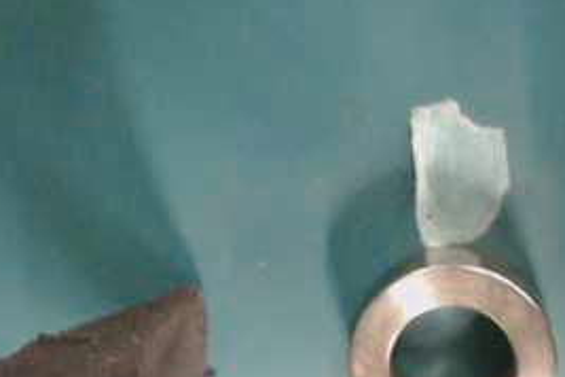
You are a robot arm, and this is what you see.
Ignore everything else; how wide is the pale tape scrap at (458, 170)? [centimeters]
1.1 centimeters.
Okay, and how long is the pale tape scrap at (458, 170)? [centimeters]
1.6 centimeters.
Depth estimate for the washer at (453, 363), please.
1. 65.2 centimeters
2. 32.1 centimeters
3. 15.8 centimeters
3.
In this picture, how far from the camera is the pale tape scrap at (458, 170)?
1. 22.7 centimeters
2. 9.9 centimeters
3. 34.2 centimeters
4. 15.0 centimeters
4.
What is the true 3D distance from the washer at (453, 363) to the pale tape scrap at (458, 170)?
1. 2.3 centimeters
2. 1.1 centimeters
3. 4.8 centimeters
1.
